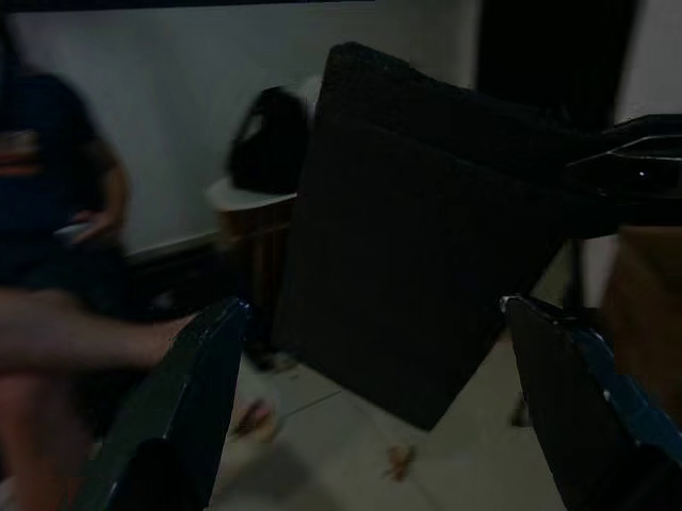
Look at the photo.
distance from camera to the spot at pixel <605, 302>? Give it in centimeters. 88.3 cm
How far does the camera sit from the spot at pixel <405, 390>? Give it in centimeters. 27.7 cm
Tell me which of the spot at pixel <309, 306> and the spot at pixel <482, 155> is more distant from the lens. The spot at pixel <309, 306>
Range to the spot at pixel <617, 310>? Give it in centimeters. 86.6 cm
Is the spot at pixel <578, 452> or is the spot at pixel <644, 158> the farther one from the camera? The spot at pixel <644, 158>
